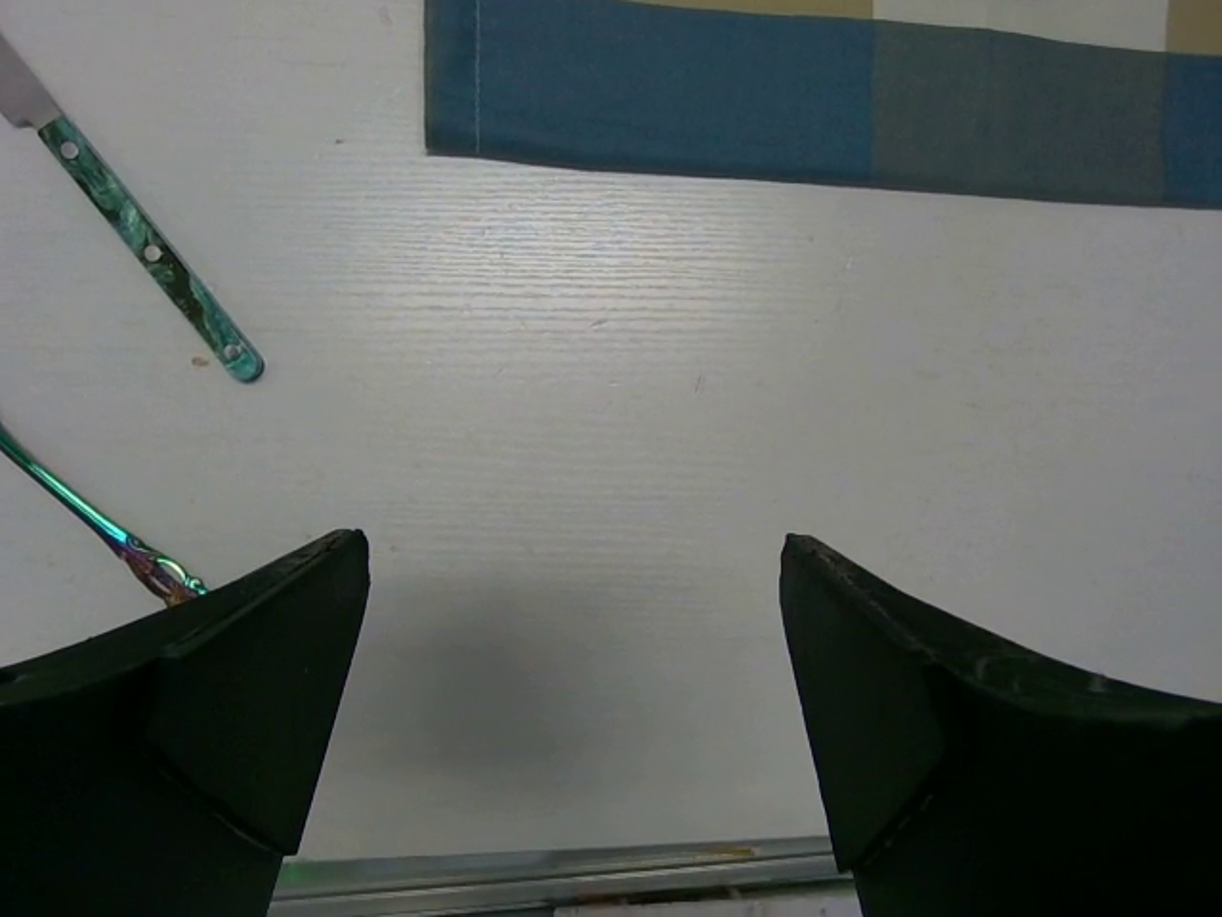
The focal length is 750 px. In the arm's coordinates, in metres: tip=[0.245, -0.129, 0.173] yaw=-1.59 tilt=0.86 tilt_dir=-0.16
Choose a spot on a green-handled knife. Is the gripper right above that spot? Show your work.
Green-handled knife: pixel (163, 268)
Going straight down, the gripper lands at: (523, 493)
Gap right in the image ≈ -0.137 m
Gap up in the image ≈ 0.087 m
Image right, in the arm's axes = (cos(yaw), sin(yaw)) = (cos(-1.59), sin(-1.59)) = (-0.019, -1.000)
Image up, in the arm's axes = (-sin(yaw), cos(yaw)) = (1.000, -0.019)
Move = gap right × image right + gap up × image up = -0.137 × (-0.019, -1.000) + 0.087 × (1.000, -0.019) = (0.090, 0.135) m
Target = tip + move = (0.245, -0.129) + (0.090, 0.135) = (0.335, 0.006) m
Distance to move = √(0.090² + 0.135²) = 0.162 m
Lined up (within 0.02 m)? 0.162 ≥ 0.02, so no
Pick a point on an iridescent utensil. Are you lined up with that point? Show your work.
Iridescent utensil: pixel (86, 516)
Going straight down, the gripper lands at: (523, 493)
Gap right in the image ≈ -0.171 m
Gap up in the image ≈ -0.008 m
Image right, in the arm's axes = (cos(yaw), sin(yaw)) = (cos(-1.59), sin(-1.59)) = (-0.019, -1.000)
Image up, in the arm's axes = (-sin(yaw), cos(yaw)) = (1.000, -0.019)
Move = gap right × image right + gap up × image up = -0.171 × (-0.019, -1.000) + (-0.008) × (1.000, -0.019) = (-0.005, 0.171) m
Target = tip + move = (0.245, -0.129) + (-0.005, 0.171) = (0.240, 0.042) m
Distance to move = √((-0.005)² + 0.171²) = 0.171 m
Lined up (within 0.02 m)? 0.171 ≥ 0.02, so no
